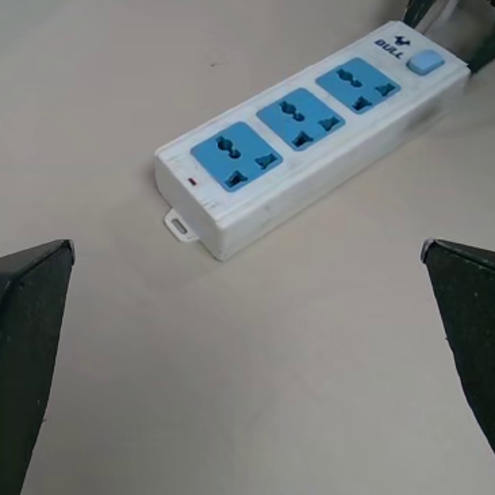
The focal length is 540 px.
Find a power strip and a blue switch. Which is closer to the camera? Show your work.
Power strip: at (269, 156), depth: about 24.8 cm
Blue switch: at (426, 61), depth: about 27.7 cm
Compare the depths: 24.8 < 27.7
Answer: power strip
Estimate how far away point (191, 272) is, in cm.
25.0
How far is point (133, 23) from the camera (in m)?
0.351
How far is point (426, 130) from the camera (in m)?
0.297
